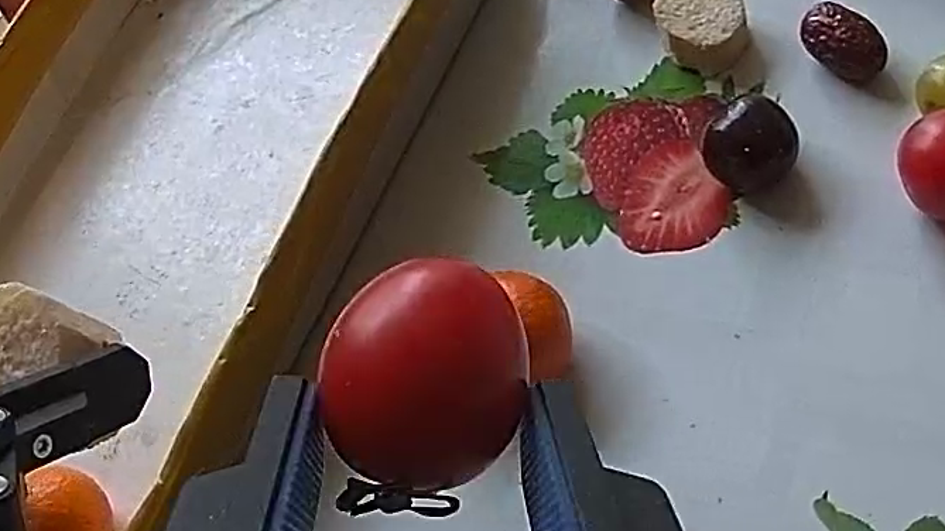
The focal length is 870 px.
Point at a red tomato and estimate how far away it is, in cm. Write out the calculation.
Location: (428, 352)
Edges: (422, 259), (422, 490)
Size in pixels = 490 - 259 = 231 px
Real size ~ 3.2 cm
Depth = focal length * real size / size in pixels = 870 * 3.2 / 231 = 12.1 cm
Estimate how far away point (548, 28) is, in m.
0.306
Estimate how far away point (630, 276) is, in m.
0.245
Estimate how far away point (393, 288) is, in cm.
11.8
